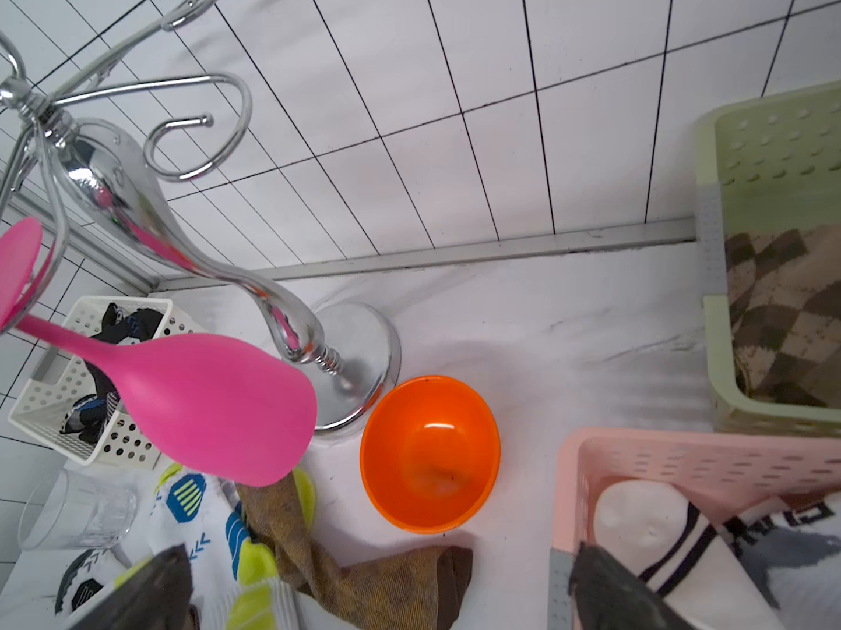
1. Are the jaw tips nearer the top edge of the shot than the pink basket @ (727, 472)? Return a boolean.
False.
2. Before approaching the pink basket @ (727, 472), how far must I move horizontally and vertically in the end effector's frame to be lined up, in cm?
Right by 20.2 centimeters, down by 7.4 centimeters.
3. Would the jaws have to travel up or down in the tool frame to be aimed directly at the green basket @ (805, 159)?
Up.
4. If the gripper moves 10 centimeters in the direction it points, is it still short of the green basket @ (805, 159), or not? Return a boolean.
True
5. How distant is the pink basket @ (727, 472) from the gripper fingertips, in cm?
24.3 centimeters.
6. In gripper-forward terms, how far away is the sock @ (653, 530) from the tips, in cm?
11.5 centimeters.
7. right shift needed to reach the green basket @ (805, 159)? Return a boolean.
True
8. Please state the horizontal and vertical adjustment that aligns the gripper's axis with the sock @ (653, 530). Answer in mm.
Right by 176 millimeters, down by 123 millimeters.
